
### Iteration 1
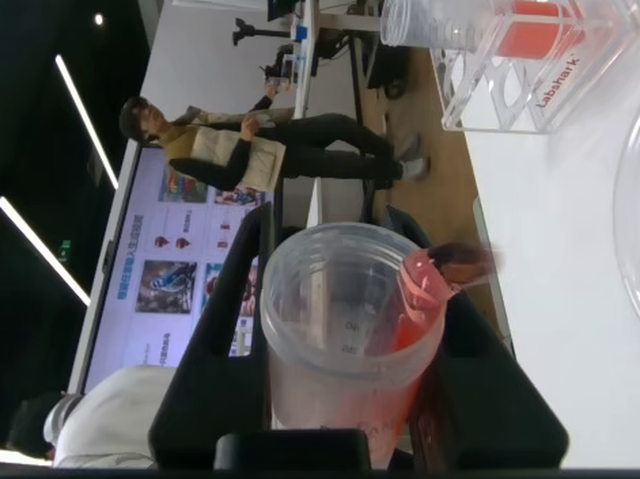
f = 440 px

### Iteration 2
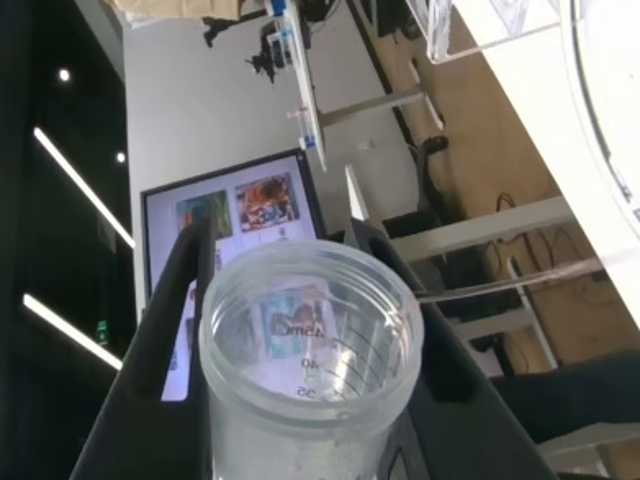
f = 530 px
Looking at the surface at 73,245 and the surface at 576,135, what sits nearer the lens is the surface at 576,135.
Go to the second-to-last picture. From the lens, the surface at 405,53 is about 2.9 metres away.
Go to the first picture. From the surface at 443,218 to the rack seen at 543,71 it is 2.1 metres.
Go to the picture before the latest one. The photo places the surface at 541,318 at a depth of 0.3 metres.
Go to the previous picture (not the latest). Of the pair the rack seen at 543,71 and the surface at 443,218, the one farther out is the surface at 443,218.
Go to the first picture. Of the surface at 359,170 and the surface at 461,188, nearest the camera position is the surface at 461,188.
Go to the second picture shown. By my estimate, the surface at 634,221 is 0.3 metres from the camera.
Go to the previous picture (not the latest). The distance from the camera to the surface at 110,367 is 2.6 metres.
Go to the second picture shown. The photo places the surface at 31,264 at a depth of 4.1 metres.
